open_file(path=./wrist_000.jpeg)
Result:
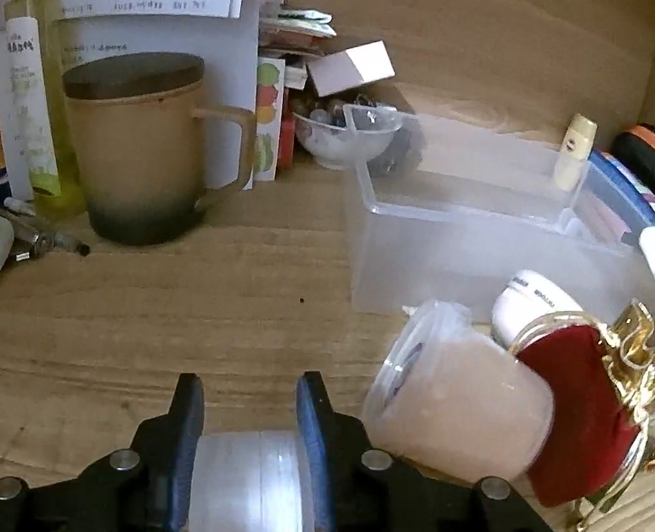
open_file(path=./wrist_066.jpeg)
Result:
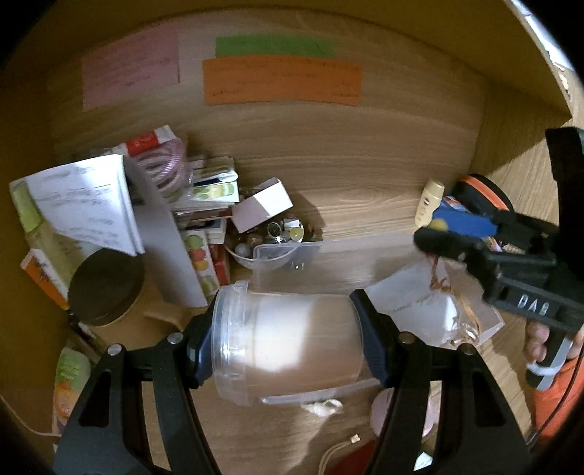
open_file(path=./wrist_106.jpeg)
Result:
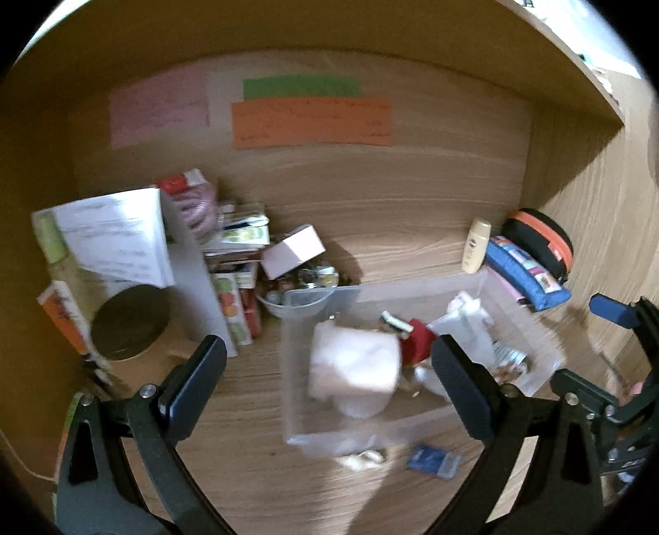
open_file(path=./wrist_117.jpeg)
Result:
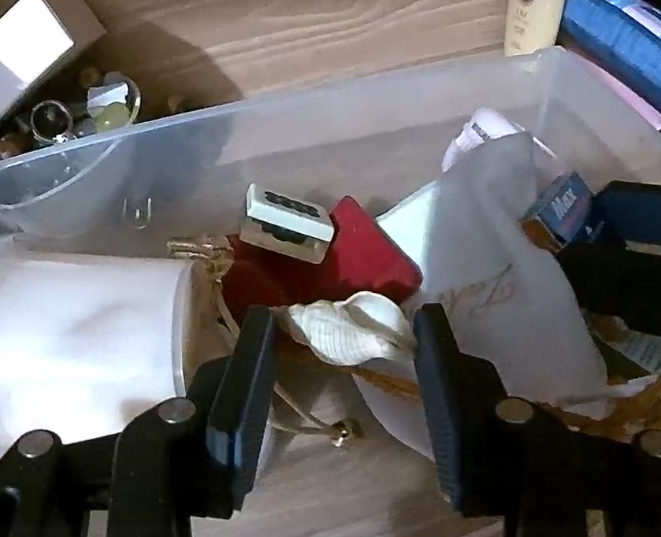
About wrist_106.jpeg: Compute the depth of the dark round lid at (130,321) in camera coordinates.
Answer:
about 0.161 m
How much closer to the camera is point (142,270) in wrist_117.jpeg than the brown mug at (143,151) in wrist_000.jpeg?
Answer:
0.088 m
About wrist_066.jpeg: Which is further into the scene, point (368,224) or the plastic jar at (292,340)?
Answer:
point (368,224)
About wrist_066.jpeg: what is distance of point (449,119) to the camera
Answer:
about 0.299 m
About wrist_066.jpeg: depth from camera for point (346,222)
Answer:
about 0.395 m
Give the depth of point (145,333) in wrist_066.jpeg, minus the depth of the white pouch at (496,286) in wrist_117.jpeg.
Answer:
0.032 m
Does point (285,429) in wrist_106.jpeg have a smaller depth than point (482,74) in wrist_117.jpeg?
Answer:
yes
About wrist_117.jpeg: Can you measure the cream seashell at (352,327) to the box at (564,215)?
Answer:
about 0.066 m
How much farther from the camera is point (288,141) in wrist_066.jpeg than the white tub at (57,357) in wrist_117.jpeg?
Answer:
0.191 m
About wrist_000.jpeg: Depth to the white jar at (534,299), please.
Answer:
about 0.168 m
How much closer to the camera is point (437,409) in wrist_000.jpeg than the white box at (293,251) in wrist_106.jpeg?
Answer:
0.154 m
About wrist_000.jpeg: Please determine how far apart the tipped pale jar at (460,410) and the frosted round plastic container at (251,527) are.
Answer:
about 0.088 m
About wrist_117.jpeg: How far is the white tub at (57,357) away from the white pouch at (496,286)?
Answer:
about 0.108 m
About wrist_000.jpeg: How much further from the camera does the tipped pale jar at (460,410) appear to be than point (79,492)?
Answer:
about 0.075 m
